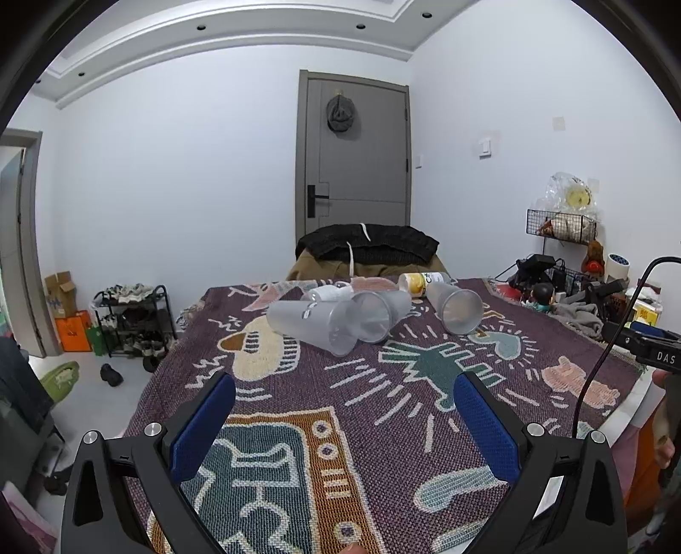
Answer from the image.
The spot at <370, 485> nearer to the lens than the spot at <350, 95>? Answer yes or no.
Answer: yes
How far does the spot at <409, 435> lie from the point of view of this shot in metres?
Answer: 0.24
camera to the spot at <475, 232> distance pls
Give it in metres.
Answer: 1.29
between the spot at <205, 297> and the spot at <275, 182> which is further from camera
Answer: spot at <275, 182>
depth of the spot at <181, 155>
Give it in metres.
Answer: 1.41
Length of the straight line joining the spot at <205, 297> and the spot at <275, 182> in metres?
Answer: 1.37
